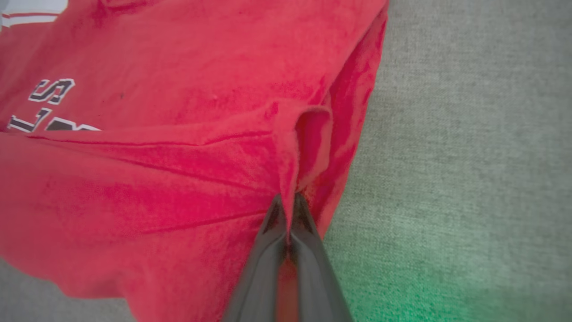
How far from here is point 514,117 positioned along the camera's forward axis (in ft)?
0.298

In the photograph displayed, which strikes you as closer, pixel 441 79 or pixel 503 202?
pixel 503 202

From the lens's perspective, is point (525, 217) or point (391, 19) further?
point (391, 19)

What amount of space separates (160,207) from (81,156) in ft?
0.216

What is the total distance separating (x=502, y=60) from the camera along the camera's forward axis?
0.328ft

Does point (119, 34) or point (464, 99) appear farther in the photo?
point (119, 34)

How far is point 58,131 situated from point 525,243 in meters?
0.260

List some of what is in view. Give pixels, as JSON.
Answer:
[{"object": "red hem", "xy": [308, 133]}]

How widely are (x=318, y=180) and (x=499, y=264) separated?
74mm

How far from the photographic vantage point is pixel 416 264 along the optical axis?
8.4 cm

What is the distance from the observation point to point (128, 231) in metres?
0.110

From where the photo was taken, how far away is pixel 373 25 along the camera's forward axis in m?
0.116

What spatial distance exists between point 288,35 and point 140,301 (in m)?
0.153

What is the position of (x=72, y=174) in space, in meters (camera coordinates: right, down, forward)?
(-0.126, 0.008, 0.126)

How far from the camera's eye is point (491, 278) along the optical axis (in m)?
0.077

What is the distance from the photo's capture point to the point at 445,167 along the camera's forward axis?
91 mm

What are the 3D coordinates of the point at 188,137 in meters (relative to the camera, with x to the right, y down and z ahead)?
(-0.048, -0.011, 0.109)

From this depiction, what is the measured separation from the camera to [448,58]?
0.106 metres
